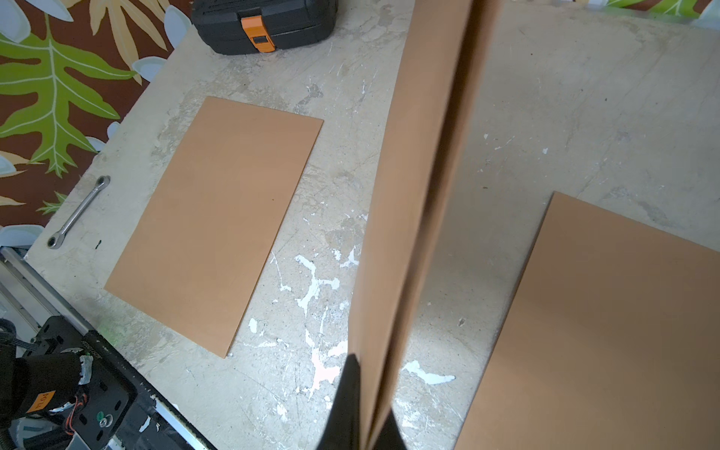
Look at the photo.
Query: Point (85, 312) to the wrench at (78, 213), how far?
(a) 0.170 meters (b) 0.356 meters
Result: (a) 0.170 meters
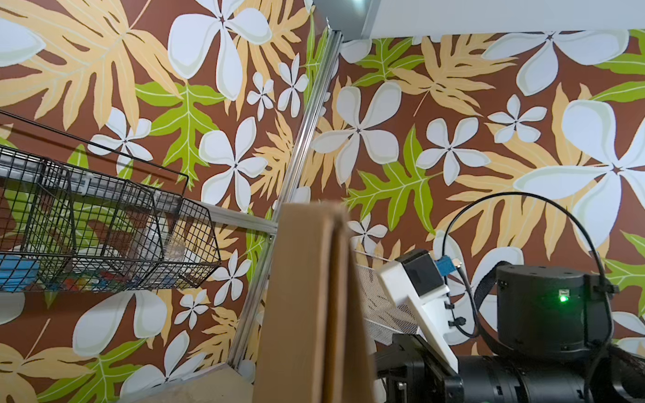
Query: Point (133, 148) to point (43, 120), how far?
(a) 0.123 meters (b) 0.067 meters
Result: (a) 0.123 meters
